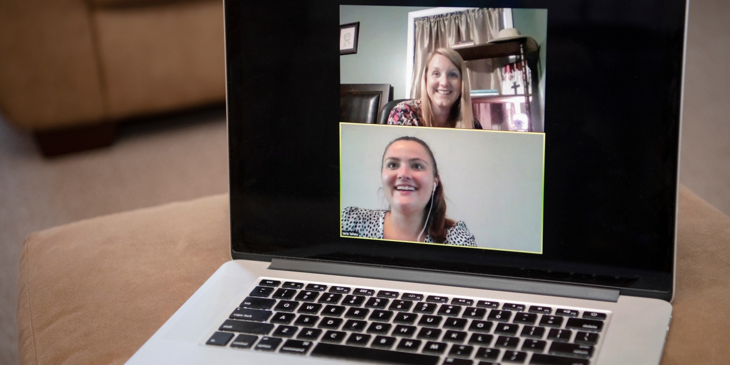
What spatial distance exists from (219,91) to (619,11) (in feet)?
4.95

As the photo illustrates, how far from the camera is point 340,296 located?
0.45 m

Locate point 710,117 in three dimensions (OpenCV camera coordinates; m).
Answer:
(0.88, -0.16, 1.61)

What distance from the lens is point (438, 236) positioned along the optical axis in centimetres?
48

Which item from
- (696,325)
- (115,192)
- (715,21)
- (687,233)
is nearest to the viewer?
(696,325)

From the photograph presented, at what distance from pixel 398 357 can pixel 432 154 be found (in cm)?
16

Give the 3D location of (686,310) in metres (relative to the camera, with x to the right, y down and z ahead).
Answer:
(0.22, 0.09, 0.44)

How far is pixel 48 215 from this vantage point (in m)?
1.41

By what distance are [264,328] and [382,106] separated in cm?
18

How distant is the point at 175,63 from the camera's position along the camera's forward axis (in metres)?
1.68

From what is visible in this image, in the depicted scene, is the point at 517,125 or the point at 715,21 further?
the point at 715,21

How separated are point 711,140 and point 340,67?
1324 mm

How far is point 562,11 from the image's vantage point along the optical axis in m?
0.43

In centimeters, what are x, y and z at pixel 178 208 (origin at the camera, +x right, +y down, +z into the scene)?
(-19, 3, 65)

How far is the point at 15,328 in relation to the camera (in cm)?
106

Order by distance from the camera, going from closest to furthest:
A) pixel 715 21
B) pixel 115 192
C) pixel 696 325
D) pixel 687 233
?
pixel 696 325
pixel 687 233
pixel 115 192
pixel 715 21

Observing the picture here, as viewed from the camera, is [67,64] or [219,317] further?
[67,64]

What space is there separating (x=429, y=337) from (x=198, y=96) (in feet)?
4.93

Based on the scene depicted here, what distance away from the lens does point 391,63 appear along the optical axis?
1.54ft

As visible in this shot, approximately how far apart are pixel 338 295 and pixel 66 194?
1244 millimetres

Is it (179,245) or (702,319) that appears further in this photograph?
(179,245)

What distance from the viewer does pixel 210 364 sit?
394 millimetres

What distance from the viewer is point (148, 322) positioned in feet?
1.52
